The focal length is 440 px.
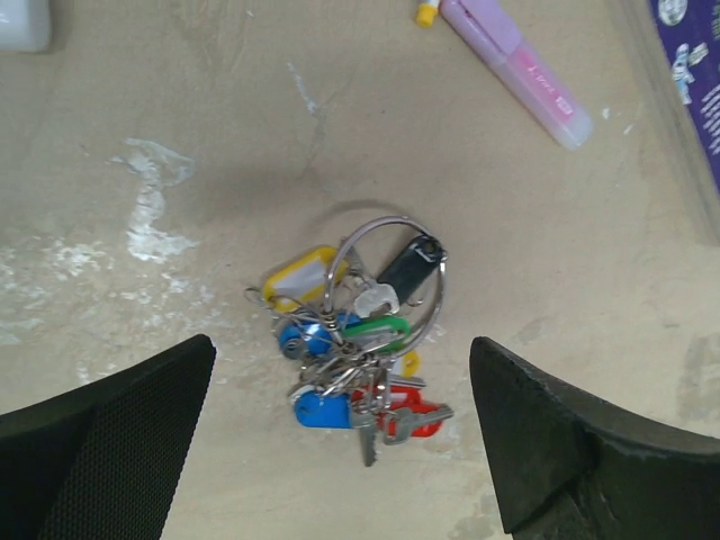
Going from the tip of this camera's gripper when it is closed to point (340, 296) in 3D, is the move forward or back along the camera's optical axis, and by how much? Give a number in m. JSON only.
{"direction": "forward", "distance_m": 0.103}

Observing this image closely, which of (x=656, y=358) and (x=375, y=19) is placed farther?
(x=656, y=358)

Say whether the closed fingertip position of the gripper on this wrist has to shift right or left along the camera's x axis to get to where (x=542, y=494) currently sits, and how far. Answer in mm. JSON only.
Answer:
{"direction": "right", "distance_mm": 45}

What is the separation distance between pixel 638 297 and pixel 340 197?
0.777 feet

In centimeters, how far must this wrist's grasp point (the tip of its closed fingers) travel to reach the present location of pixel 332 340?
9.9

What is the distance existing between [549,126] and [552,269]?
0.09 meters

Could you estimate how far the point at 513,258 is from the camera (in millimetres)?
281

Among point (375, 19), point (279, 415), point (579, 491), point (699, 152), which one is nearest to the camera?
point (579, 491)

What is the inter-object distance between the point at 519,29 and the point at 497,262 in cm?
13.7

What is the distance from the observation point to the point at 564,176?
0.28 meters

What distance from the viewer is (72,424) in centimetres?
7.5

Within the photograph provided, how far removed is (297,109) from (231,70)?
1.43 inches

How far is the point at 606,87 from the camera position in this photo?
27.7 centimetres

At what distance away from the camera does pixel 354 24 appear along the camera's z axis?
0.23 meters

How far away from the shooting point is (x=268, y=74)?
21.8 cm

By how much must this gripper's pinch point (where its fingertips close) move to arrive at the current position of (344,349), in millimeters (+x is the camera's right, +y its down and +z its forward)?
(-4, 18, 100)

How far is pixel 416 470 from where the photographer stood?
0.29 meters

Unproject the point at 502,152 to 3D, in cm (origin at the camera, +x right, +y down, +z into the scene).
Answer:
(8.3, -7.4, 26.4)

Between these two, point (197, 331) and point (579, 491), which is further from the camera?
point (197, 331)

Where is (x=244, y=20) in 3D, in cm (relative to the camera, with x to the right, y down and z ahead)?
(-5.9, -12.3, 21.0)

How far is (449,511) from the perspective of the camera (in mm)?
307

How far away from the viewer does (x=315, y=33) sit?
0.22 metres

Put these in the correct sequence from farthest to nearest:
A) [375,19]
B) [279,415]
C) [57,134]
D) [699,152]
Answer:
[699,152], [279,415], [375,19], [57,134]

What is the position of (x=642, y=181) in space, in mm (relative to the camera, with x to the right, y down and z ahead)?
(192, -64, 300)

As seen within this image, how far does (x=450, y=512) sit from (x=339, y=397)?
132 mm

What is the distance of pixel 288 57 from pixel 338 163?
58mm
